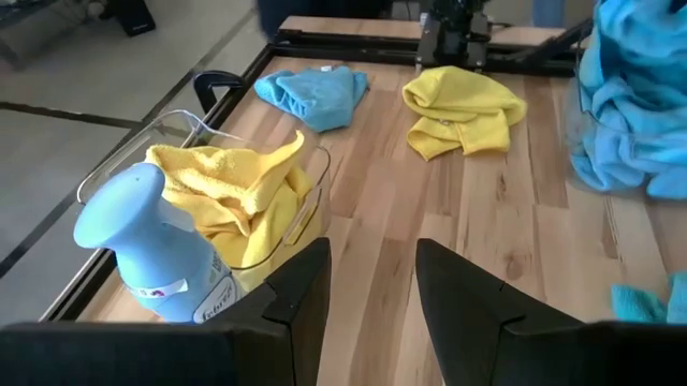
Q1. Could you work out the distance between the bottle at (177, 278) and the teal towel at (316, 94)?
A1. 0.430 metres.

Q2. Estimate the yellow towel at (470, 108)'s real width, not how big it looks in the image.
A2. 0.158 metres.

Q3. Given the yellow towel at (470, 108) and the bottle at (177, 278), return the one farther from the camera.
A3. The yellow towel.

